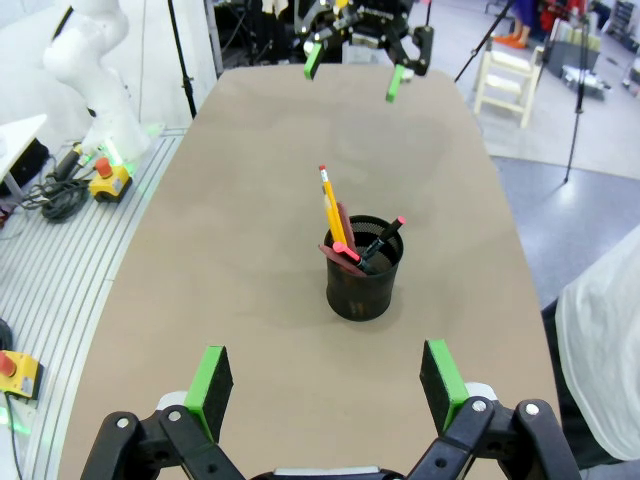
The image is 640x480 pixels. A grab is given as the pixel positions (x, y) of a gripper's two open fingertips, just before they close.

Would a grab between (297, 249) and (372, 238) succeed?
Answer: Yes

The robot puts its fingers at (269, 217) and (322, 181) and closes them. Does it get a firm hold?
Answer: No

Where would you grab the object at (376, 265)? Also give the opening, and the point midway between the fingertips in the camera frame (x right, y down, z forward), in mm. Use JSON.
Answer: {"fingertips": [[315, 267], [359, 226]], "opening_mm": 74, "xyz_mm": [20, -4, 393]}

